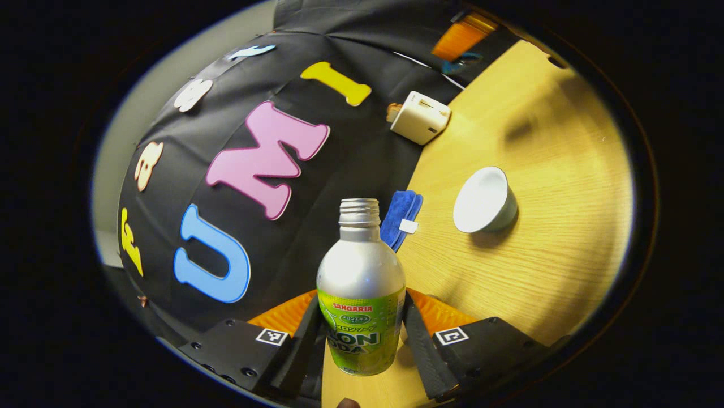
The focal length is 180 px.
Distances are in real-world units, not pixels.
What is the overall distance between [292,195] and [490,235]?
16.08 inches

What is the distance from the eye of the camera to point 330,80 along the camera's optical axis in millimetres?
464

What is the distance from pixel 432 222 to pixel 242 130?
0.543 meters

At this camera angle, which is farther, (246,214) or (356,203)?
(246,214)

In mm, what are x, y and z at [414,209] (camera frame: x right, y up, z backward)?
(130, -5, -429)

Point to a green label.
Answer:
[361, 332]

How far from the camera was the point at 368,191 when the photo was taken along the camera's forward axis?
0.487 m

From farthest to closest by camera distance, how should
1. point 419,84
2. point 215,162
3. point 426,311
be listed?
point 419,84, point 215,162, point 426,311

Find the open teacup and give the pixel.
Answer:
(484, 200)

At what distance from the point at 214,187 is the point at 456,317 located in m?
0.535

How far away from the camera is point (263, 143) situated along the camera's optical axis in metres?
0.392

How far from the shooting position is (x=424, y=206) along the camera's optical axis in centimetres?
40.2

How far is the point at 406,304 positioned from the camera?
4.43 inches

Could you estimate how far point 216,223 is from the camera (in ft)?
1.151

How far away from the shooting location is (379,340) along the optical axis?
0.091m

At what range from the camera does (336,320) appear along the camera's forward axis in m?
0.094

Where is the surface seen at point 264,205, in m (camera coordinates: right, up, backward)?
(-0.228, 0.006, -0.387)

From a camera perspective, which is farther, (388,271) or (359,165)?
(359,165)

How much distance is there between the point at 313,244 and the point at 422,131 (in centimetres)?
48.6

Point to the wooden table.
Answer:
(543, 237)

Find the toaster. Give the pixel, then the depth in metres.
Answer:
(419, 117), 0.445 metres
